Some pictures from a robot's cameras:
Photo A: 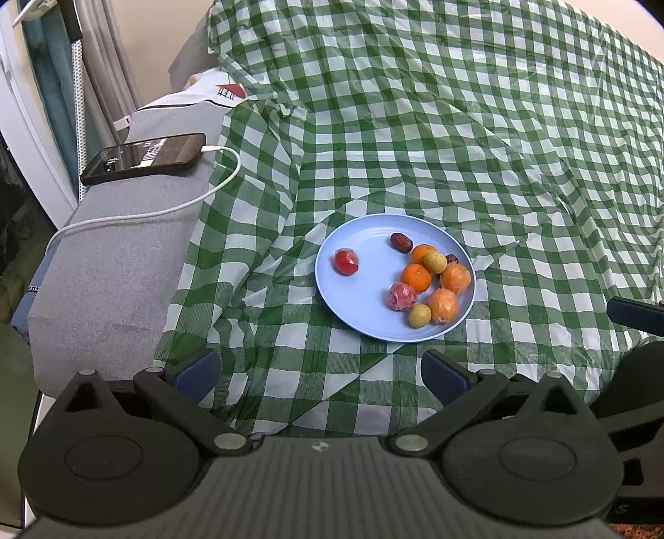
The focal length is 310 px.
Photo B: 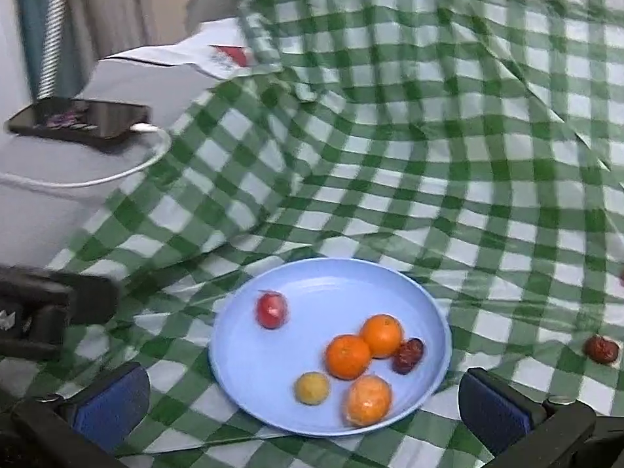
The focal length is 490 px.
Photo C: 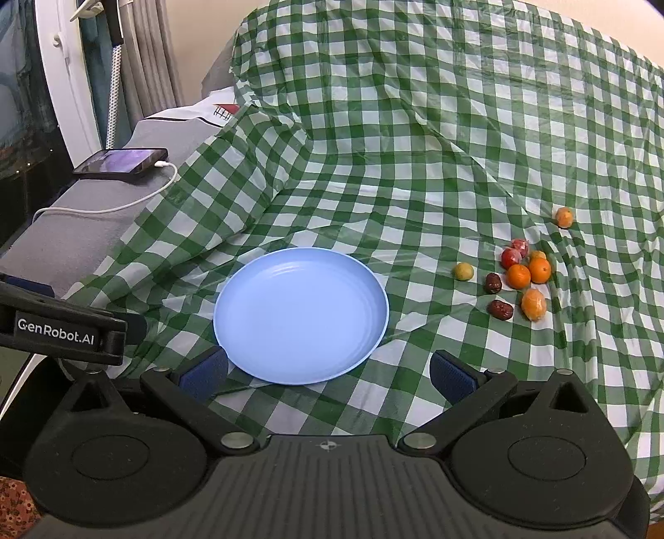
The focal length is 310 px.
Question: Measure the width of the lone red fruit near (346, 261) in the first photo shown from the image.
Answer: About 1.3 in, judging by the image.

